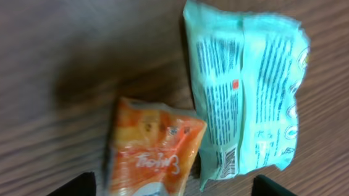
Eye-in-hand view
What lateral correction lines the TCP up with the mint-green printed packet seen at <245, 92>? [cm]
right 4.5 centimetres
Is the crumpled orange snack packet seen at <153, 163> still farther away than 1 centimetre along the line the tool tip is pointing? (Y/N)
Y
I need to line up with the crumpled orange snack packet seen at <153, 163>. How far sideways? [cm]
left 1.3 centimetres
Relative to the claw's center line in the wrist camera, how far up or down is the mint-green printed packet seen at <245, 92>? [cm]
up 2.7 centimetres
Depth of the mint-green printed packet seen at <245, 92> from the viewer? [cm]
13.0 centimetres
